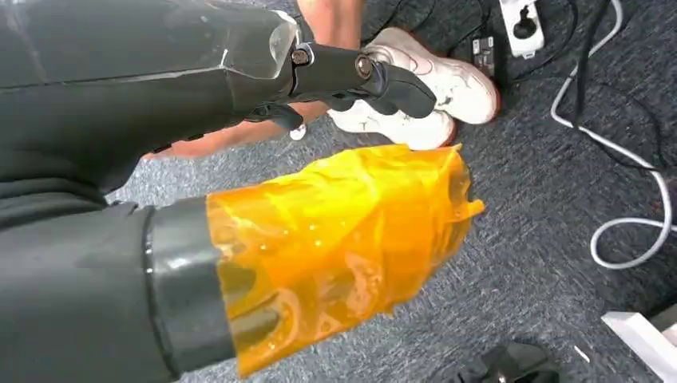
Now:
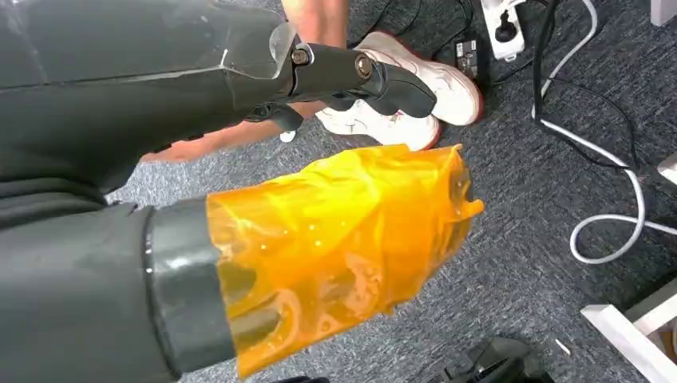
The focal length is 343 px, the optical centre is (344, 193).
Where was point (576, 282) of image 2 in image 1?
[596, 287]
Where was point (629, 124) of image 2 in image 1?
[655, 124]
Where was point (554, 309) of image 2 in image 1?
[572, 314]
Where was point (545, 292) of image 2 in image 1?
[564, 297]
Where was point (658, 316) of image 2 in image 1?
out of view
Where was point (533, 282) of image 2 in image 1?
[551, 287]
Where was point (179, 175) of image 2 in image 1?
[188, 172]
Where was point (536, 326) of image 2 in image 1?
[554, 332]
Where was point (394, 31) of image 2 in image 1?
[408, 27]
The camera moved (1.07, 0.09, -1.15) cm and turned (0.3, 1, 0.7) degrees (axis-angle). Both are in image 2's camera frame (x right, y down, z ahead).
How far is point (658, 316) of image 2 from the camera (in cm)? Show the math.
Match in image 1: out of view, so can't triangulate
Estimated depth ~ 35.4 cm
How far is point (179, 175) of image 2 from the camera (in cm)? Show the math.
Match in image 1: (188, 172)
Lens distortion: small
Without the rotation = (188, 172) rotated by (-0.3, -1, -0.7) degrees = (181, 176)
Disparity in x = 181 - 179 = 2 px, too small to triangulate
Estimated depth ~ 97.7 cm
